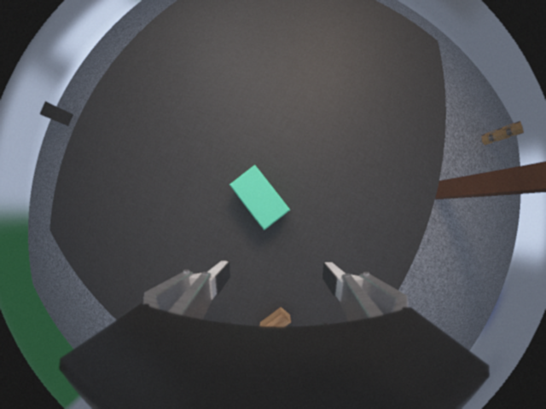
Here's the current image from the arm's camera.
Between the block near (259, 197) and the surface at (116, 77), the more distant from the lens is the surface at (116, 77).
Between the surface at (470, 249) and the surface at (121, 158), the more distant from the lens is the surface at (470, 249).
Between the surface at (454, 157) and the surface at (142, 290), the more distant from the lens is the surface at (454, 157).
The surface at (119, 289) lies at roughly 9 inches from the camera.
